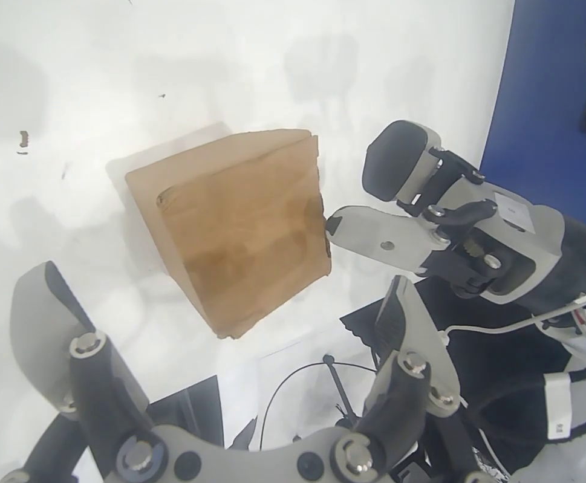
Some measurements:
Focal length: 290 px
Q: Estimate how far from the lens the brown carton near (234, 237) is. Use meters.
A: The z-distance from the camera to the brown carton near (234, 237) is 0.124 m.
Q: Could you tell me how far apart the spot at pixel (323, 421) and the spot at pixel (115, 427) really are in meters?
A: As the crow flies, the spot at pixel (323, 421) to the spot at pixel (115, 427) is 2.116 m.
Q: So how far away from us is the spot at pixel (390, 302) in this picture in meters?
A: Relative to the camera, the spot at pixel (390, 302) sits at a depth of 0.114 m.
